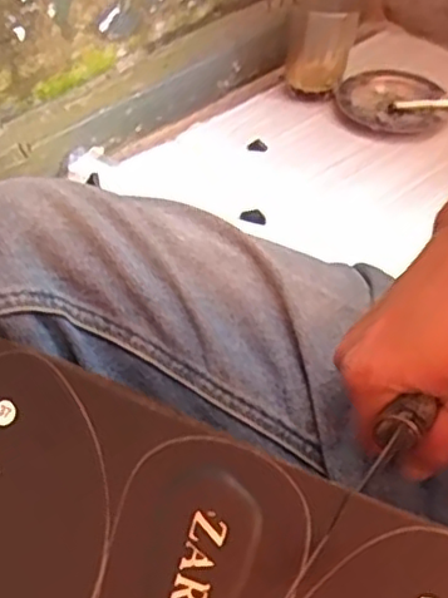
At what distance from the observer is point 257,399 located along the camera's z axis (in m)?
0.379

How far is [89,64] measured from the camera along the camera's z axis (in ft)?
2.480

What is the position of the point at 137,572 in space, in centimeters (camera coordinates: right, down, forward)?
(-3.2, 10.2, 26.1)

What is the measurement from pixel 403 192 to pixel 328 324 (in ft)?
1.307

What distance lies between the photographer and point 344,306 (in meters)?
0.408

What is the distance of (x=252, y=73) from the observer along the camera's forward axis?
2.844 ft

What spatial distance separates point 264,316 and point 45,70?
1.430ft

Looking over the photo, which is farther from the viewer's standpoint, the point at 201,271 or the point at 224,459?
the point at 201,271

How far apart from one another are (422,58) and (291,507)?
815 millimetres

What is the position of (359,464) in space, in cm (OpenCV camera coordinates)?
(6.7, 8.2, 36.3)

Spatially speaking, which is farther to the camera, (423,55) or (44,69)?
(423,55)

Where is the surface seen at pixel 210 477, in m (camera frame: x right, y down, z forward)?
(-0.005, 0.065, 0.263)

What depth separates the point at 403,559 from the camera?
0.239 m

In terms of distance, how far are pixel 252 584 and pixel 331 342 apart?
166 millimetres

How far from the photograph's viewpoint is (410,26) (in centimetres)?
97.5

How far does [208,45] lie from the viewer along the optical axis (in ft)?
2.871

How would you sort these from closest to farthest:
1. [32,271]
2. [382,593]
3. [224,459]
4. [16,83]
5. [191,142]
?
[382,593]
[224,459]
[32,271]
[16,83]
[191,142]

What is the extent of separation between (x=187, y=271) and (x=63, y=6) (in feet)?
1.352

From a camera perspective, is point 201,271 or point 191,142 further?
point 191,142

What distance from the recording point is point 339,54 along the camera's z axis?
843 millimetres

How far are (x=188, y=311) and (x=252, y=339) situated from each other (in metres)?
0.037

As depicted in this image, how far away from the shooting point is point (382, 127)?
0.817 metres

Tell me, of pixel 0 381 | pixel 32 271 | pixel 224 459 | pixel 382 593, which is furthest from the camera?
pixel 32 271
